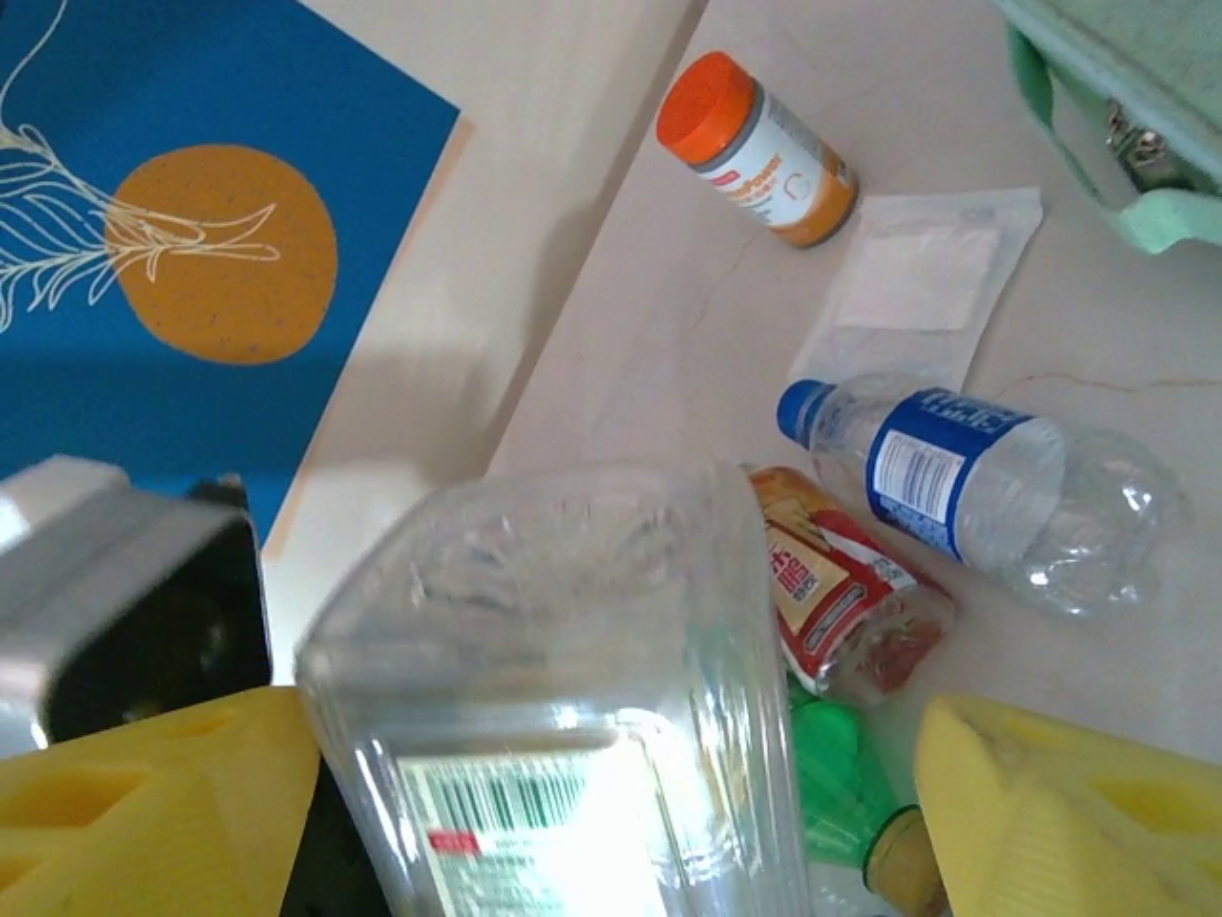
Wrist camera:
<question>Working left-to-right across the frame, which of the blue-labelled bottle at (1054, 507) and the green bottle at (854, 820) gets handled last, the blue-labelled bottle at (1054, 507) or the green bottle at (854, 820)?</question>
<answer>the blue-labelled bottle</answer>
<question>If I nudge the green bottle at (854, 820) closer to the mint-green pouch, which way does it travel in the photo, right or left?</question>
<answer>right</answer>
<question>If the photo is trimmed a little at a time from the bottom, which of the blue-labelled bottle at (1054, 507) or the pill bottle at (722, 123) gets cut off first?</question>
<answer>the blue-labelled bottle</answer>
<question>In pixel coordinates with the origin at the top-left and y increasing downward, which has the smaller y value: the green bottle at (854, 820) or the mint-green pouch?</question>
<answer>the mint-green pouch</answer>
<question>Which way should a virtual pan shift the view, left or right, so that the mint-green pouch drifts toward the centre?</question>
<answer>right</answer>
<question>Is the list [the pill bottle at (722, 123), the blue-labelled bottle at (1054, 507)] already sorted by image x from smallest to largest, with x growing rightward?</question>
<answer>yes</answer>
